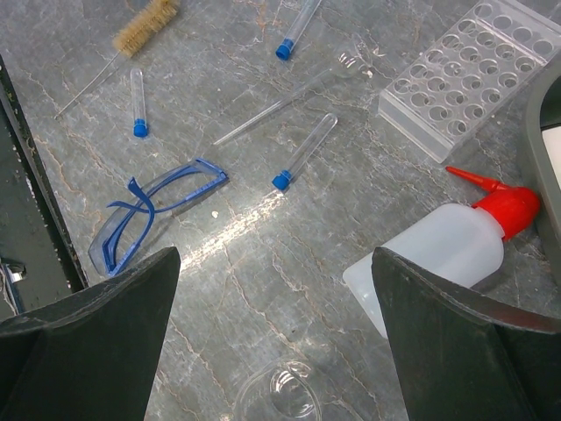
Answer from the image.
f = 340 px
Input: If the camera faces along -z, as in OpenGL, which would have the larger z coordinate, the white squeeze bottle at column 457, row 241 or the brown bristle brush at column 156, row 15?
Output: The white squeeze bottle
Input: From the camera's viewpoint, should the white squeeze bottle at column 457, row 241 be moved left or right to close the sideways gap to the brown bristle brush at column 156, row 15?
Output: Left
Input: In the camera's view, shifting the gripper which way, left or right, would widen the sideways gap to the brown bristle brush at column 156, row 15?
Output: Right
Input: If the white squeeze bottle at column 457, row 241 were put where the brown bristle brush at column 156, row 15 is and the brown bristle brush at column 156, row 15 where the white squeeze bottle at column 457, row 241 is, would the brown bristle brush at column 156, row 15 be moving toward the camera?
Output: Yes
